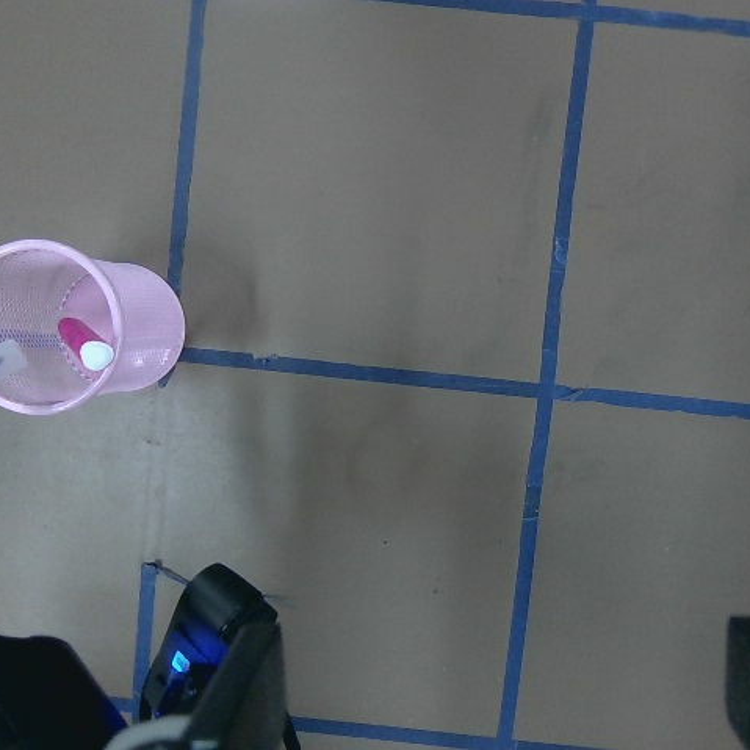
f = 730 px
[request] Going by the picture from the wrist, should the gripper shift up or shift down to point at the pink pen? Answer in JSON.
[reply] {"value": "up"}
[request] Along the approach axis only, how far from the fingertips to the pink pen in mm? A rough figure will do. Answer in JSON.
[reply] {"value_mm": 203}
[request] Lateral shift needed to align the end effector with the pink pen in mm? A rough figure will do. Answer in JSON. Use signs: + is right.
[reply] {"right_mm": -185}
